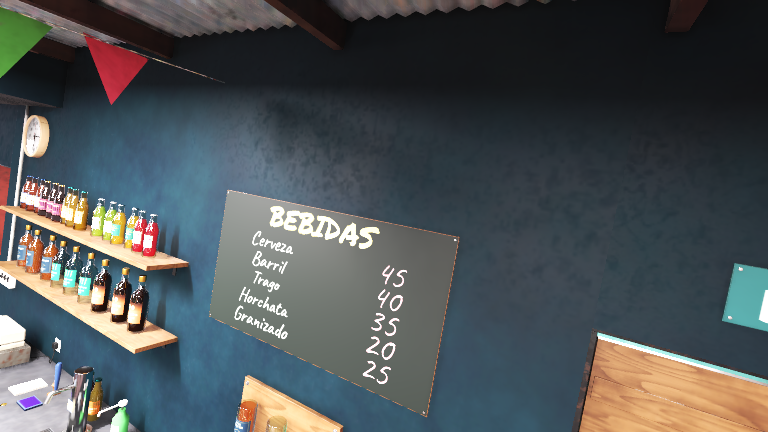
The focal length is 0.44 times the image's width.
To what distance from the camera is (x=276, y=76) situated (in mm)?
1517

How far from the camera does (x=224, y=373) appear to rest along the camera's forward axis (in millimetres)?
1599

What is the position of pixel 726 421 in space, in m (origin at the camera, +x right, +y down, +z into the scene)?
(0.879, 0.527, 0.906)

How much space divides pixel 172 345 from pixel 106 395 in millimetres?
709

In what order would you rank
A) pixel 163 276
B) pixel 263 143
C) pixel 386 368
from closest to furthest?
pixel 386 368 < pixel 263 143 < pixel 163 276

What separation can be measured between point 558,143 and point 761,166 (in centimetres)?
43.0

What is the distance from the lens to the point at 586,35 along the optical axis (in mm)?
987

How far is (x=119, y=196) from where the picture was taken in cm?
204.7

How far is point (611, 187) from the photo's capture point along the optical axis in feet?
3.107

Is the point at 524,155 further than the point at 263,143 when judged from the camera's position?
No

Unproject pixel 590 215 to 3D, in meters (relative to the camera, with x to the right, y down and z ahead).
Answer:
(0.566, -0.001, 0.967)

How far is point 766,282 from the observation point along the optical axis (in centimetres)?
80.0

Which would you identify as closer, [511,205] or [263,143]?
[511,205]

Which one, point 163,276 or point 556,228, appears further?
point 163,276

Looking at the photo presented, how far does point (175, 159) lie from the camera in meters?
1.819

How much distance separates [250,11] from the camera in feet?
4.701

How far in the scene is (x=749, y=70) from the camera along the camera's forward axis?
830 millimetres

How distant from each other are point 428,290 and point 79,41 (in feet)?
8.802

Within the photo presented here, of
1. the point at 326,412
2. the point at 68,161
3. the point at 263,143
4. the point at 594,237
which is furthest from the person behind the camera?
the point at 68,161

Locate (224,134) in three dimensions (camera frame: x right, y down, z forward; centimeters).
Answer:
(-74.8, -38.2, 165.5)

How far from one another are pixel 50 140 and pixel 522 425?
330.5cm

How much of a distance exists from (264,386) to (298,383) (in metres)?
0.171

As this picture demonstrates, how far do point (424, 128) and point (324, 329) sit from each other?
0.831 metres
